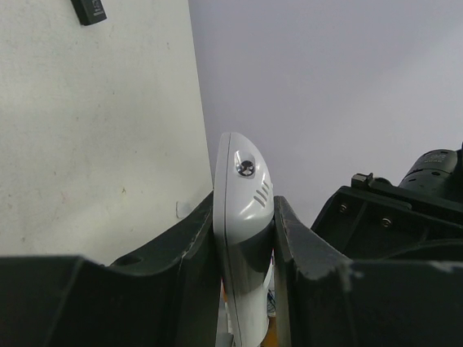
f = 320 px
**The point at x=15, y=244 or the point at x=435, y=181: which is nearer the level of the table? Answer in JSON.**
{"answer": "point at x=15, y=244"}

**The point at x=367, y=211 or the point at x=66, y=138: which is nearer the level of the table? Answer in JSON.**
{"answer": "point at x=66, y=138"}

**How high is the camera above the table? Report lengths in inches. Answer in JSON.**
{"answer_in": 7.8}

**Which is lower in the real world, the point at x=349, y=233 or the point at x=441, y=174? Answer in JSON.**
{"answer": "point at x=349, y=233"}

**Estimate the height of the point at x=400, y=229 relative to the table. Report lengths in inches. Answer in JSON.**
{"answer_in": 10.3}

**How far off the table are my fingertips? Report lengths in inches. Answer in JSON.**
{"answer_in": 7.0}

